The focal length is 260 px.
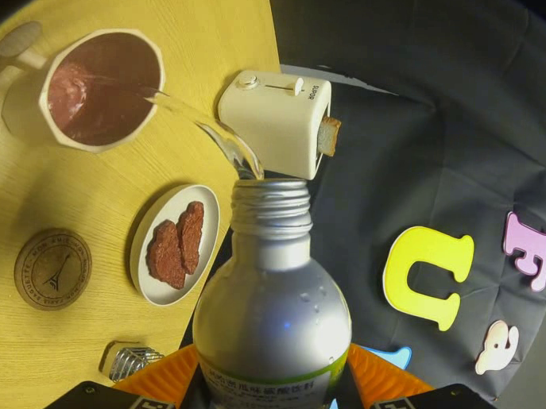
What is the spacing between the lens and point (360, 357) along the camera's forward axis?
101 mm

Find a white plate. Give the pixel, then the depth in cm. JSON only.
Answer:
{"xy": [175, 246], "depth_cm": 36.3}

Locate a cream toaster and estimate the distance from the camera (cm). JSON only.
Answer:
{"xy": [276, 122], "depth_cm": 36.0}

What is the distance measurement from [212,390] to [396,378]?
8.3 cm

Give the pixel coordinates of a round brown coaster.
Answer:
[53,268]

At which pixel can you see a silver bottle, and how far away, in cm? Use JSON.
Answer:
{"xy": [273, 317], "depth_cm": 7.6}

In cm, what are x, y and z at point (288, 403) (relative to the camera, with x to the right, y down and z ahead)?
(0.6, 8.7, 7.2)

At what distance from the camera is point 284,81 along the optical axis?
34.9 centimetres

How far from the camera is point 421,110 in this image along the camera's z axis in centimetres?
76.7

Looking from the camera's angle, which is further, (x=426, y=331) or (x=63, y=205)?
(x=426, y=331)

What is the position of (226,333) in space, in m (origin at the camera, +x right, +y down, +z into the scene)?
(-0.016, 0.049, 0.077)

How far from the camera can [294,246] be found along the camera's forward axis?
3.39 inches

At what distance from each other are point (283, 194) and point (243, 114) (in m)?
0.325

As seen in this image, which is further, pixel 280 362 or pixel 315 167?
pixel 315 167

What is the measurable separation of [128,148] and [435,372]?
3.001 ft

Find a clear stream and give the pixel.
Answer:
(209, 129)

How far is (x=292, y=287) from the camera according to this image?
0.082 metres

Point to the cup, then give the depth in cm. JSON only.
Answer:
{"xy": [101, 90], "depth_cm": 14.9}

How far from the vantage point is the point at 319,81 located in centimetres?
35.1

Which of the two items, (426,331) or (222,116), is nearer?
(222,116)

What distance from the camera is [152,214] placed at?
300mm

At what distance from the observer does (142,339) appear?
13.91 inches

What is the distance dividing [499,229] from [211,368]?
0.950 meters
